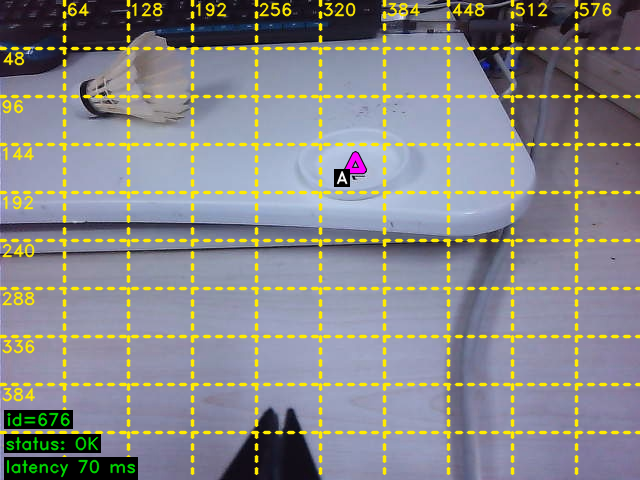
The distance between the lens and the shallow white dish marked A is twenty-nine centimetres.
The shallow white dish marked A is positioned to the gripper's right.
